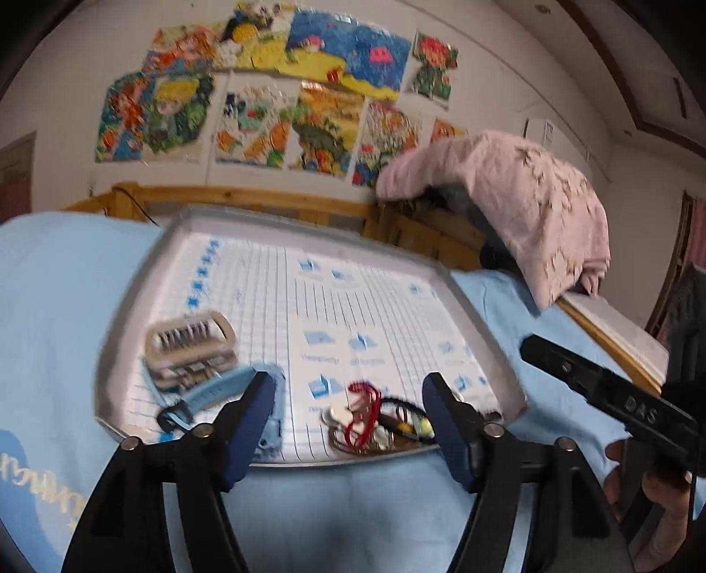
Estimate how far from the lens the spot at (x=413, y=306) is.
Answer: Approx. 32.4 cm.
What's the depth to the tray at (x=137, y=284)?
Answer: Approx. 16.3 cm.
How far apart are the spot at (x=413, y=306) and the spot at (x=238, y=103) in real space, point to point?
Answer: Approx. 96.2 cm.
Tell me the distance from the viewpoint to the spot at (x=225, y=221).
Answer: Approx. 27.8 cm.
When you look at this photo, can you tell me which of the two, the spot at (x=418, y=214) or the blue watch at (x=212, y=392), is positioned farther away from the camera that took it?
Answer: The spot at (x=418, y=214).
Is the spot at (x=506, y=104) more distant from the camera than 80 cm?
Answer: Yes.
